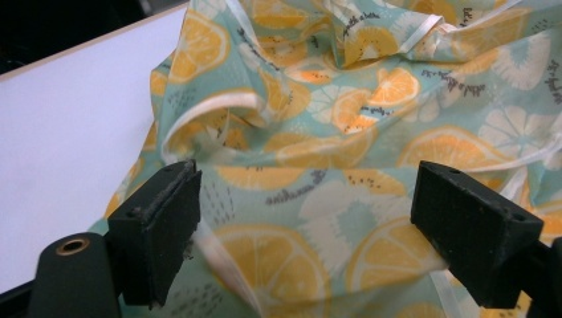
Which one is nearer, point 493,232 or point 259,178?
point 493,232

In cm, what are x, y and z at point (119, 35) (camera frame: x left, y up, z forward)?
(19.1, 14.7, 34.0)

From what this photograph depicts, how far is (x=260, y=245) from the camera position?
10.6cm

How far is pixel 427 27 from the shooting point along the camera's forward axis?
8.61 inches

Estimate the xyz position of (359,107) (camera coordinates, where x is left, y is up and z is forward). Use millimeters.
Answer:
(-56, 36, 202)

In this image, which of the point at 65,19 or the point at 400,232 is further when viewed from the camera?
the point at 65,19

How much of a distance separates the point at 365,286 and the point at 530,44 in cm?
16.6

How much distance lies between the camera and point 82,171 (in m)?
0.197

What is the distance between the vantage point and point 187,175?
0.279 feet

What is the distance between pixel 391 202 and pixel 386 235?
0.015 meters

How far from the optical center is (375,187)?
0.122 meters

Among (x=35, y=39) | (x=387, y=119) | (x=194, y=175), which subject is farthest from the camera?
(x=35, y=39)

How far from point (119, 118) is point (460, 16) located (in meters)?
0.285

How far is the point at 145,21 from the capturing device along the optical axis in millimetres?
360

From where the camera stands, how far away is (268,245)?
10.7cm

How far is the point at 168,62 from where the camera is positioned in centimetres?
18.7

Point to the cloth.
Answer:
[345,133]

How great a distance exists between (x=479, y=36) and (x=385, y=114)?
0.300ft
